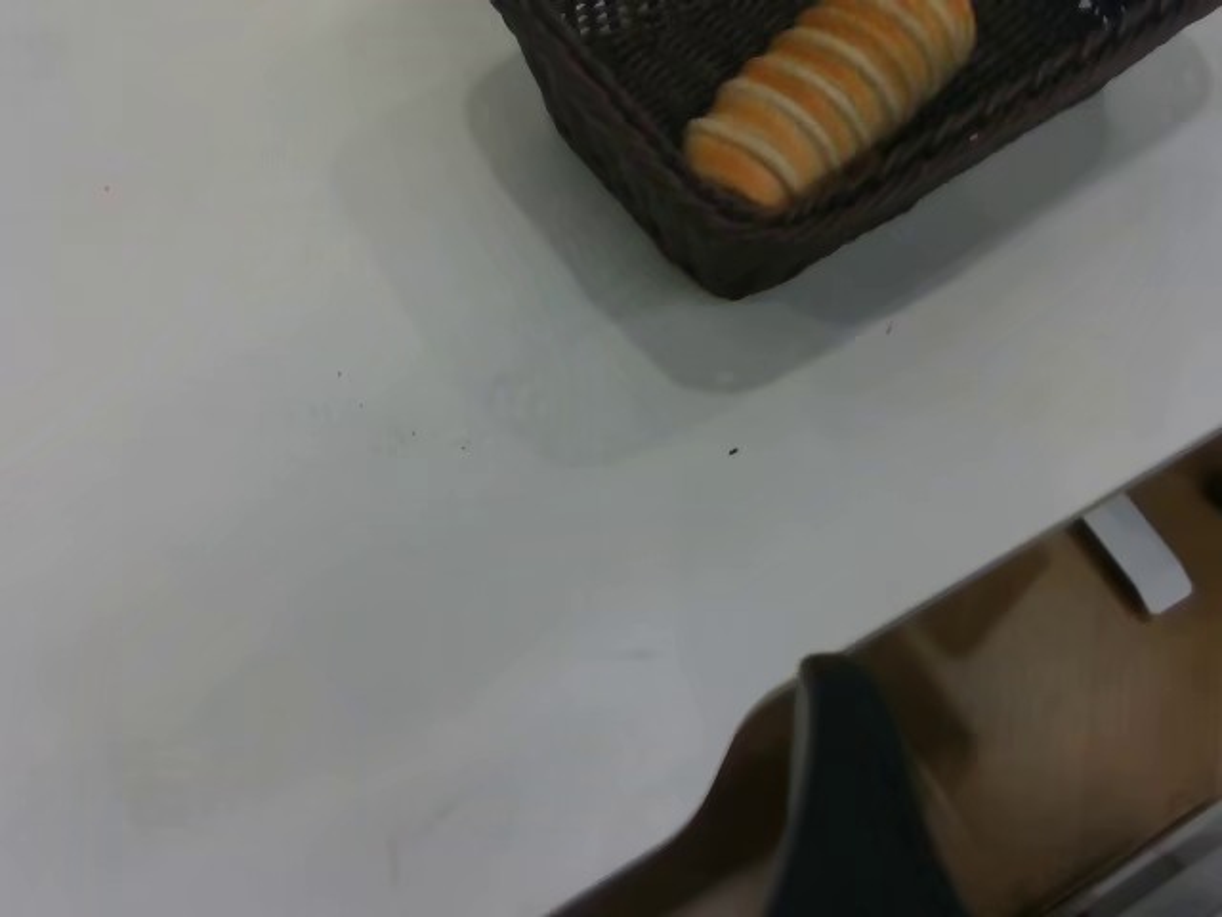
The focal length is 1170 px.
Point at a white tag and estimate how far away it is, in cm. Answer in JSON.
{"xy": [1138, 554], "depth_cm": 144.8}
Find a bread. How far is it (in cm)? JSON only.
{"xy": [829, 96], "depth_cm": 45.5}
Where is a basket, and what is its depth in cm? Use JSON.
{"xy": [650, 134], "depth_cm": 40.0}
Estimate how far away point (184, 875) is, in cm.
39.8
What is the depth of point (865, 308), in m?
0.49
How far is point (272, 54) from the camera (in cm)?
54.1
